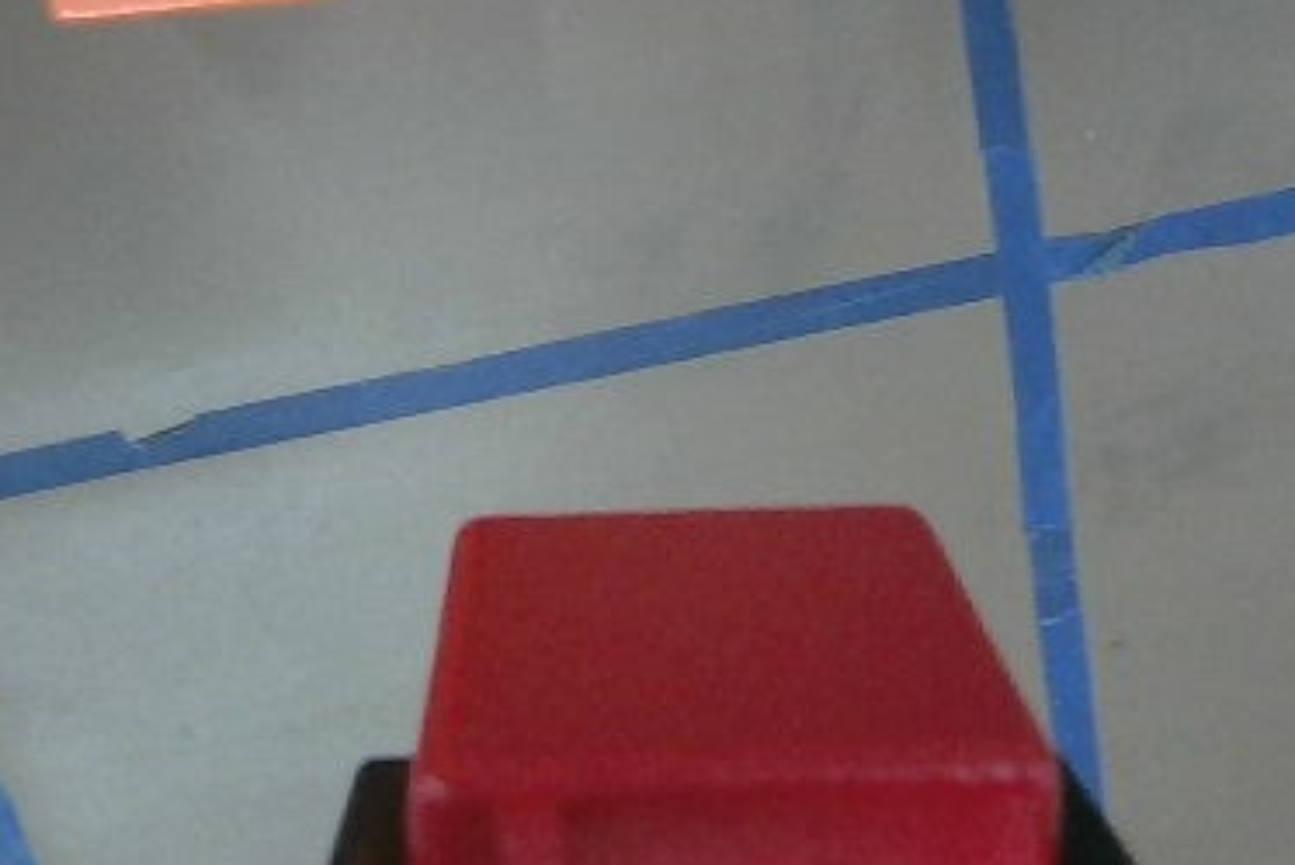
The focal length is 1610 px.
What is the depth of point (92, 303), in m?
0.330
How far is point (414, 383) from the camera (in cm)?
33.8
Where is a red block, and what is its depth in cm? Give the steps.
Pixel: (734, 825)
Edges: (411, 800), (1057, 800)
Span in pixels = 1057 − 411 = 646 px
True span ≈ 4.8 cm
Depth = focal length × true span / span in pixels = 1610 × 4.8 / 646 = 12.0 cm
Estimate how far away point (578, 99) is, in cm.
31.8
